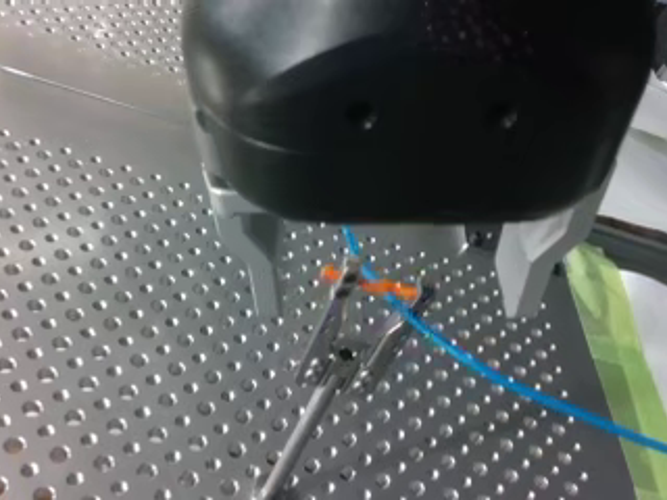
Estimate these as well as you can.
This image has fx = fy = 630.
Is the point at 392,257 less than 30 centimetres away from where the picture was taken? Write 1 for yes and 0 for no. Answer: 0
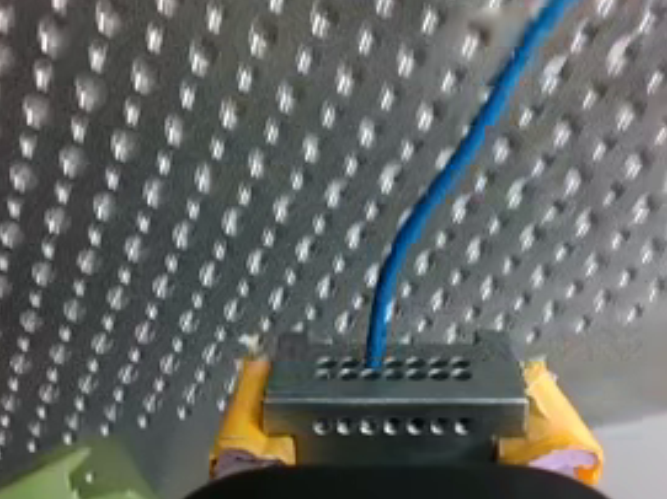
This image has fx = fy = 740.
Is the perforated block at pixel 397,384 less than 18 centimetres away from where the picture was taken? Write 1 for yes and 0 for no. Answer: 1
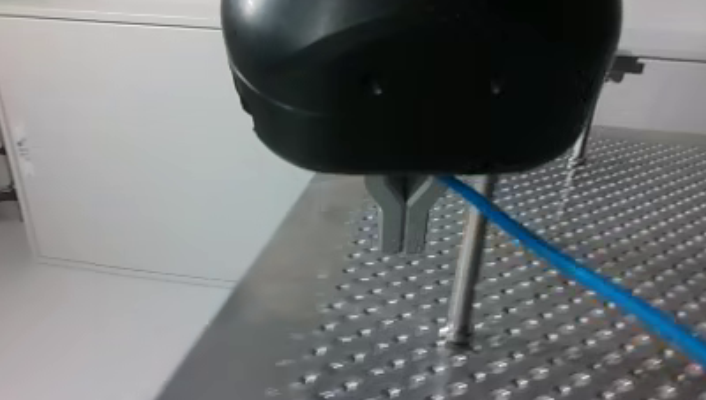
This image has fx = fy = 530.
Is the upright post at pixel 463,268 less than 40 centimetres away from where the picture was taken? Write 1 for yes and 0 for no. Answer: 1
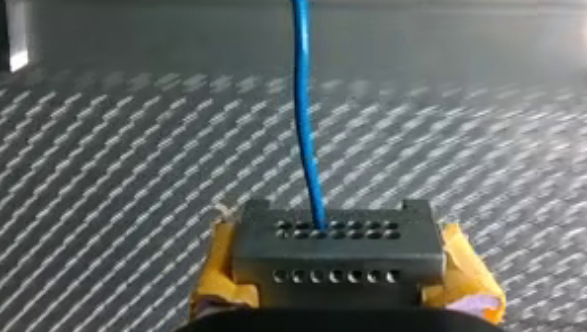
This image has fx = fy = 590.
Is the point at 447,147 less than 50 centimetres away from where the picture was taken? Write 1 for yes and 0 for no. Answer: 1
